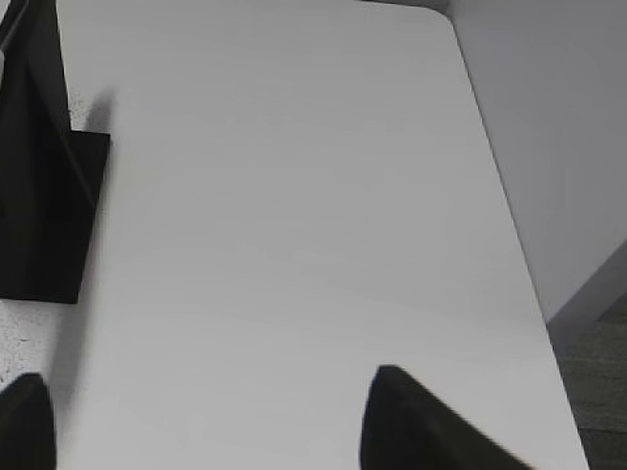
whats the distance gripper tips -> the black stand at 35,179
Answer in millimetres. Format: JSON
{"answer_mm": 305}

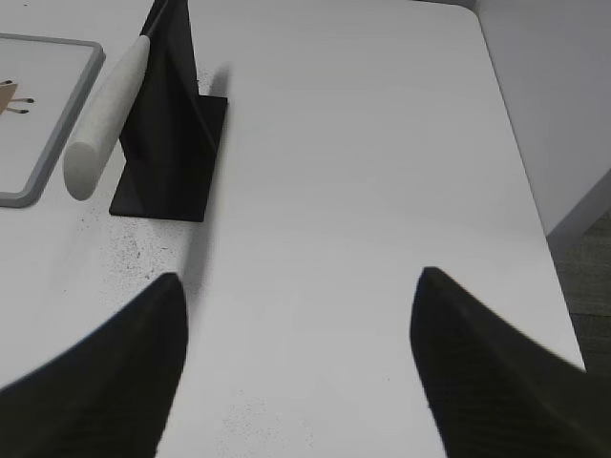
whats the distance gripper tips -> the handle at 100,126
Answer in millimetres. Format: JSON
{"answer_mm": 189}

